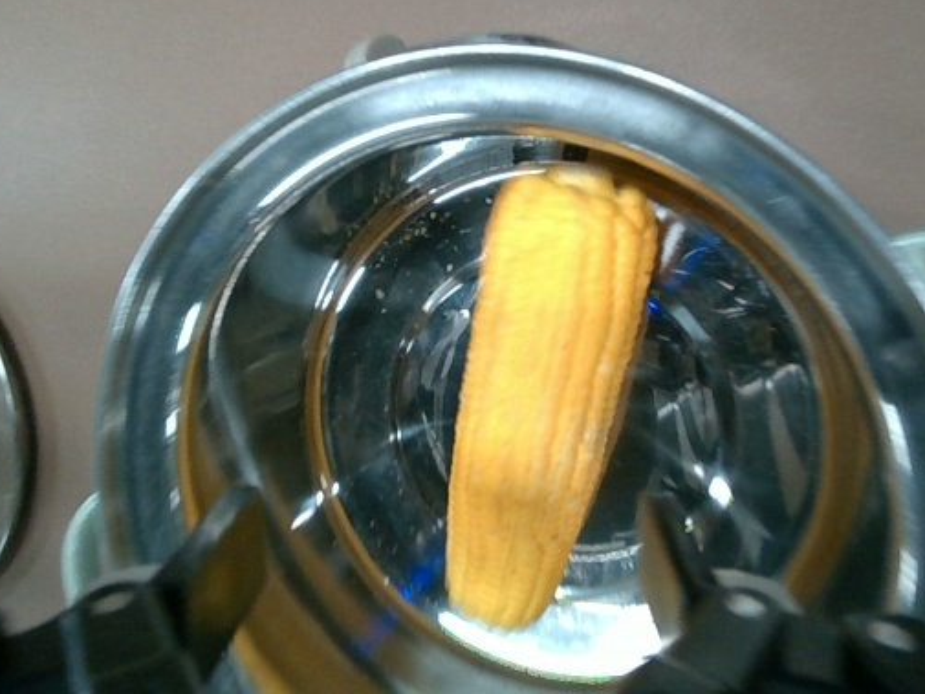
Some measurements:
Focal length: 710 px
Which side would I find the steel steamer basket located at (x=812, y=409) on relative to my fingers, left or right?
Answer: right
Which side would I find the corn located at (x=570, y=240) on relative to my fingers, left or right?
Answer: right
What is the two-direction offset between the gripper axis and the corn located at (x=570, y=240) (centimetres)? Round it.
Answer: right 3 cm and up 6 cm
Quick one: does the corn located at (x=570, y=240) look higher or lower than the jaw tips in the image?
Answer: higher
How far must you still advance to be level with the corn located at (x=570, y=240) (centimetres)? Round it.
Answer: about 4 cm
